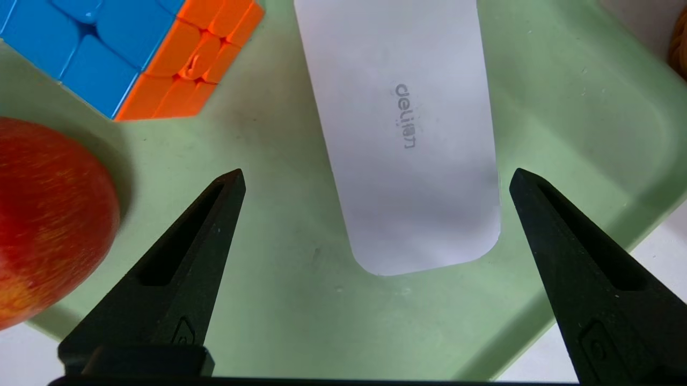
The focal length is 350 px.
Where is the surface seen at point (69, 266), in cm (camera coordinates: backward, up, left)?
(-12.5, -2.6, 10.0)

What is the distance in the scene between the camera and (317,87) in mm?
120

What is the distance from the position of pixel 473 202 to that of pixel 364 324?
0.09 metres

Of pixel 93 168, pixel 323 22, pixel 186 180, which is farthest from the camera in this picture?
pixel 186 180

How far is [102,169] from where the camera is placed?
14.9cm

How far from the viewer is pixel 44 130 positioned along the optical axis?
0.438ft

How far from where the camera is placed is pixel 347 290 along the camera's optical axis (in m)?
0.17

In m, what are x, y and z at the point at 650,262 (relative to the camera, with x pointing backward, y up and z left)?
(-0.167, -0.033, -0.148)

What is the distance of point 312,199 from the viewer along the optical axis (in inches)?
6.41

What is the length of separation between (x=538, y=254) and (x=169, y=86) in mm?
127

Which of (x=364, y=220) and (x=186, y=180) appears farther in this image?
(x=186, y=180)

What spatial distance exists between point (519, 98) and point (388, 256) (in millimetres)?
88

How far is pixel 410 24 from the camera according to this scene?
117mm

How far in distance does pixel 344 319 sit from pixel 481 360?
7.5 centimetres

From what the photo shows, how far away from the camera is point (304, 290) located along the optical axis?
0.17m

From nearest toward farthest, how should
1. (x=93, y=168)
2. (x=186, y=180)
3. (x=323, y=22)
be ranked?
1. (x=323, y=22)
2. (x=93, y=168)
3. (x=186, y=180)

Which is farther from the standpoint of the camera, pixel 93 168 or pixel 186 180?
pixel 186 180

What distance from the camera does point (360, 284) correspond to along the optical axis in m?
0.17

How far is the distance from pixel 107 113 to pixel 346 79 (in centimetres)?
7.4

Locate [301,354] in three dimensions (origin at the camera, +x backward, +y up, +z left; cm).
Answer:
(-18.3, -8.4, 2.4)

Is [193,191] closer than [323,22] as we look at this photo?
No

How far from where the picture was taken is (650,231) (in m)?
0.15
